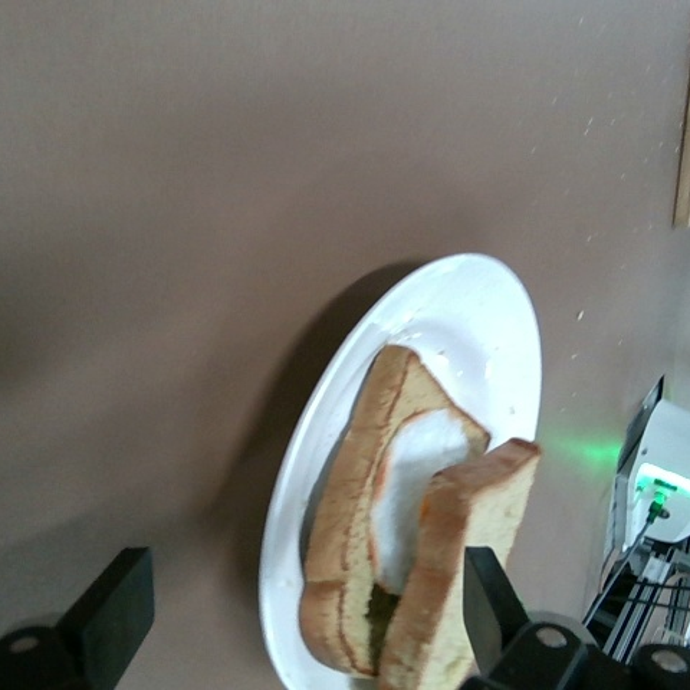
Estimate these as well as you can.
Prompt: In the image from the wrist camera, what shift lines the gripper up on the white plate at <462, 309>? Use a full sentence.
Response: The lateral and vertical move bringing the gripper in line with the white plate is 2.7 inches to the right and 2.9 inches up.

Prompt: In the image from the wrist camera, what shift lines the gripper up on the bread slice at <347, 610>? Use a full sentence.
Response: The lateral and vertical move bringing the gripper in line with the bread slice at <347, 610> is 0.5 inches to the right and 2.1 inches down.

Prompt: The bread slice at <347, 610> is how far from the camera? Use a full sentence.
Response: Seen from the camera, the bread slice at <347, 610> lies at a depth of 9.3 inches.

Prompt: What's the approach-axis offset to the white plate from the fingertips? Use a full sentence.
Response: Along the tool axis, the white plate sits beyond the tool tip by 4.8 inches.

